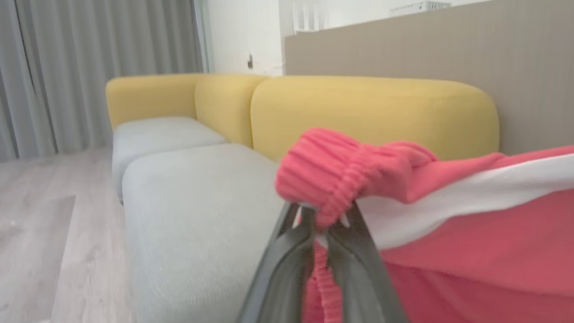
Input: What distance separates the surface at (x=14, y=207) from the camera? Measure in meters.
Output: 1.964
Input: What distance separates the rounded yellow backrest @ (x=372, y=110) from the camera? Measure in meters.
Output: 0.872
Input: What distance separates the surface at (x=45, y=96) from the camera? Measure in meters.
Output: 3.098
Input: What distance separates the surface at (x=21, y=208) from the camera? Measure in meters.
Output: 1.937
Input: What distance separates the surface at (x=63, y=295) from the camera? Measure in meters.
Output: 1.169
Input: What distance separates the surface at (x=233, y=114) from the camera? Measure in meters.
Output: 1.828
